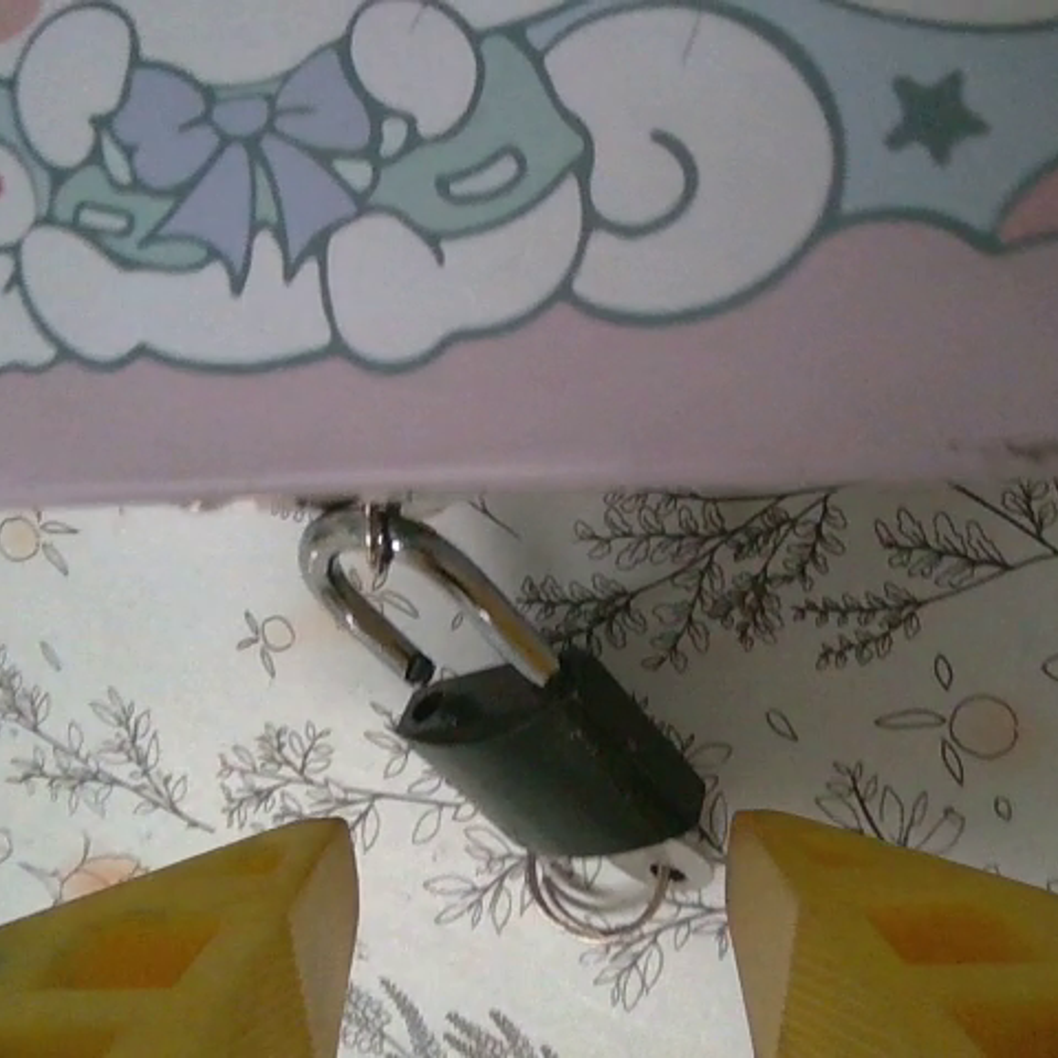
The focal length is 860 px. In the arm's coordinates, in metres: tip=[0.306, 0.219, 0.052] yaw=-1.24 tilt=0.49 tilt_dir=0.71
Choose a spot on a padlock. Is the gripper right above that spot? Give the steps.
Padlock: at (558, 754)
Going straight down, the gripper lands at: (564, 812)
Offset right in the image ≈ 0.000 m
Offset up in the image ≈ 0.009 m
Image right, in the arm's axes = (cos(yaw), sin(yaw)) = (cos(-1.24), sin(-1.24)) = (0.325, -0.946)
Image up, in the arm's axes = (-sin(yaw), cos(yaw)) = (0.946, 0.325)
Move = offset right × image right + offset up × image up = 0.000 × (0.325, -0.946) + 0.009 × (0.946, 0.325) = (0.009, 0.003) m
Target = tip + move = (0.306, 0.219) + (0.009, 0.003) = (0.315, 0.222) m
Length of the move = √(0.009² + 0.003²) = 0.009 m
Lined up (within 0.02 m)? 0.009 < 0.02, so yes
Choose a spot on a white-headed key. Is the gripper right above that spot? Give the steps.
White-headed key: at (684, 865)
Going straight down, the gripper lands at: (564, 812)
Offset right in the image ≈ 0.014 m
Offset up in the image ≈ -0.014 m
Image right, in the arm's axes = (cos(yaw), sin(yaw)) = (cos(-1.24), sin(-1.24)) = (0.325, -0.946)
Image up, in the arm's axes = (-sin(yaw), cos(yaw)) = (0.946, 0.325)
Move = offset right × image right + offset up × image up = 0.014 × (0.325, -0.946) + (-0.014) × (0.946, 0.325) = (-0.009, -0.018) m
Target = tip + move = (0.306, 0.219) + (-0.009, -0.018) = (0.297, 0.201) m
Length of the move = √((-0.009)² + (-0.018)²) = 0.02012 m
Lined up (within 0.02 m)? 0.02012 ≥ 0.02, so no
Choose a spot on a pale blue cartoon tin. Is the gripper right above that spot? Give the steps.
Pale blue cartoon tin: at (525, 243)
Going straight down, the gripper lands at: (564, 812)
Offset right in the image ≈ 0.006 m, ignoring height (the point only appears left of the landing spot because of the viewpoint)
Offset up in the image ≈ 0.055 m
Image right, in the arm's axes = (cos(yaw), sin(yaw)) = (cos(-1.24), sin(-1.24)) = (0.325, -0.946)
Image up, in the arm's axes = (-sin(yaw), cos(yaw)) = (0.946, 0.325)
Move = offset right × image right + offset up × image up = 0.006 × (0.325, -0.946) + 0.055 × (0.946, 0.325) = (0.054, 0.012) m
Target = tip + move = (0.306, 0.219) + (0.054, 0.012) = (0.360, 0.231) m
Length of the move = √(0.054² + 0.012²) = 0.055 m
Lined up (within 0.02 m)? 0.055 ≥ 0.02, so no
